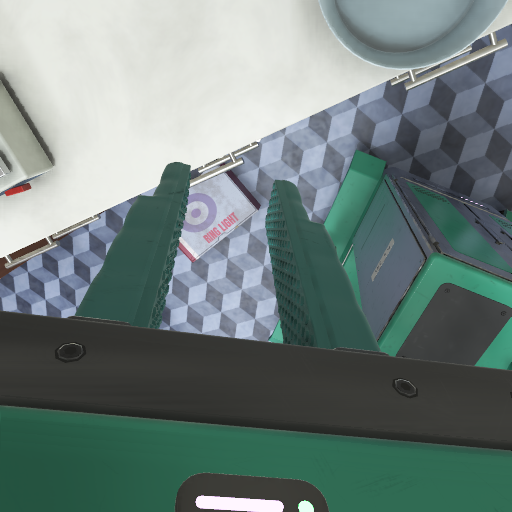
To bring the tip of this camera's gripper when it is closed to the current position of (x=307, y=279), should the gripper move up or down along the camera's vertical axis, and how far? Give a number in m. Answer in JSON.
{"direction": "down", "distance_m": 0.036}

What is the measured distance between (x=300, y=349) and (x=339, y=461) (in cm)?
2.4

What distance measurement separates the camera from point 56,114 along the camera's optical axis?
52.5cm

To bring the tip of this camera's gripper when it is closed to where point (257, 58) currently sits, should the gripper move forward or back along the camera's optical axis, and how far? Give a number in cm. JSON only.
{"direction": "forward", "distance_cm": 25.8}

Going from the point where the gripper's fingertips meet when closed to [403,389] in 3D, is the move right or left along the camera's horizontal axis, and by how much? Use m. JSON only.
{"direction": "right", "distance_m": 0.039}

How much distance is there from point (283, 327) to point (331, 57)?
1.308 feet

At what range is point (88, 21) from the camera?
476 mm

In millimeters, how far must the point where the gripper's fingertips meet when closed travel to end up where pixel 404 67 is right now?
279

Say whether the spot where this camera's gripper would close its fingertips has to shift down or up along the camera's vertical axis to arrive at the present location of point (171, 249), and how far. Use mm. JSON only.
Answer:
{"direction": "down", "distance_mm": 27}

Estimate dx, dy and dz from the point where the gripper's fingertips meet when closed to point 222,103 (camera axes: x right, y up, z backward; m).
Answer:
(-0.026, 0.145, -0.283)

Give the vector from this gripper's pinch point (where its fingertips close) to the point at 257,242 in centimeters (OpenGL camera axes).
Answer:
(1.8, 1.6, -124.1)

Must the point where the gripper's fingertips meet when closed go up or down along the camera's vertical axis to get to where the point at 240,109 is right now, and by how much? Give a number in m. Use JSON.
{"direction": "up", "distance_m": 0.138}

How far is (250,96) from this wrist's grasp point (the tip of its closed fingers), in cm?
31.3

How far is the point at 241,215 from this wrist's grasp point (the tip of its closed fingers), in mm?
1152

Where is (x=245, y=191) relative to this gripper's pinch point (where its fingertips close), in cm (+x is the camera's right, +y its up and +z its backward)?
(-2.0, 17.4, -114.3)

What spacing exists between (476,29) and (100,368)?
442mm

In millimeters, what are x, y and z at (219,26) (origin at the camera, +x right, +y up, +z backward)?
(-39, 246, -457)

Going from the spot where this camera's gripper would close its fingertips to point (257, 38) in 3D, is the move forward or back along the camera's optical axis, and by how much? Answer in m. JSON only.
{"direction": "forward", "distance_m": 0.250}

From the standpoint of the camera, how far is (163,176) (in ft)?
0.588

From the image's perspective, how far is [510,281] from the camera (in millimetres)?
589
